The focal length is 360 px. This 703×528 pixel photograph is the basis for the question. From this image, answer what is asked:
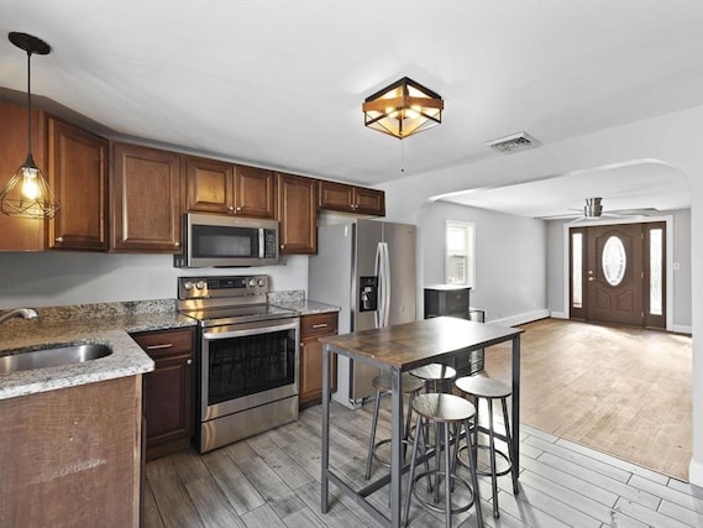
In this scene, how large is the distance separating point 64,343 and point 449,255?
16.5 feet

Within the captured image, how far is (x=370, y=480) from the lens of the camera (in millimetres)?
2263

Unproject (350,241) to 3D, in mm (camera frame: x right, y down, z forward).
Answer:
(-9, -210, 3383)

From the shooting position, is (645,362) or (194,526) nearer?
(194,526)

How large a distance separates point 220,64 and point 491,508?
280 cm

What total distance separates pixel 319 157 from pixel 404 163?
85 cm

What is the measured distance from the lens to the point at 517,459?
2175 millimetres

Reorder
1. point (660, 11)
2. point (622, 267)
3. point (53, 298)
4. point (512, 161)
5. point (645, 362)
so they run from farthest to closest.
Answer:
point (622, 267)
point (645, 362)
point (512, 161)
point (53, 298)
point (660, 11)

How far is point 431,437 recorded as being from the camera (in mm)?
2875

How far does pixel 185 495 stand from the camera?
216cm

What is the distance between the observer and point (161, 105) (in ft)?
7.52

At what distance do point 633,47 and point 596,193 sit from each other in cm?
394

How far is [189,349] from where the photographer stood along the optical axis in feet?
8.54

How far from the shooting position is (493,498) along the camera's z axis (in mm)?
1932

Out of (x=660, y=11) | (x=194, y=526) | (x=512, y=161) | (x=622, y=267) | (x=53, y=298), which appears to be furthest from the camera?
(x=622, y=267)

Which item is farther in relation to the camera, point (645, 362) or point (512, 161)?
point (645, 362)

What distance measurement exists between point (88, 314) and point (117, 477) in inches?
61.4

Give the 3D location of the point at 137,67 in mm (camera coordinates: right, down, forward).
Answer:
(-1089, -1002, 1846)

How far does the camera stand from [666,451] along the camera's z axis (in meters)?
2.59

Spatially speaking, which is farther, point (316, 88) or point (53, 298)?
point (53, 298)

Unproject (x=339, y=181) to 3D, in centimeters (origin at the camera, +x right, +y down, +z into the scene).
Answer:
(-14, -99, 429)

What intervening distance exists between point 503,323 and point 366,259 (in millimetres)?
4608

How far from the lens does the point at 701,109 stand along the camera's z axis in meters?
2.20
